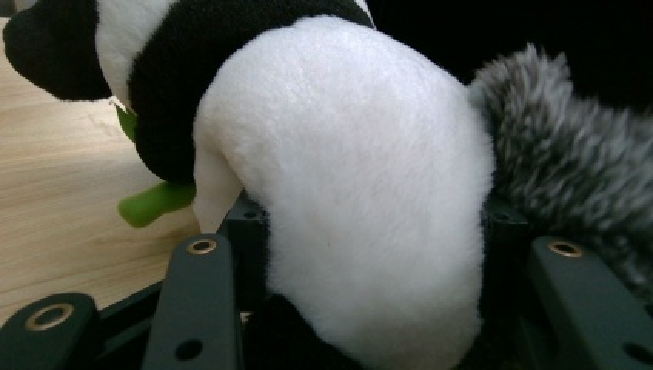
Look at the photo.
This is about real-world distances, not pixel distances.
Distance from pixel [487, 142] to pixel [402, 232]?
3.5 cm
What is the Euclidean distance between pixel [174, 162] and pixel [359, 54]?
8.7 cm
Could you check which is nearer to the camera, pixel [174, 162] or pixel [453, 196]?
Pixel [453, 196]
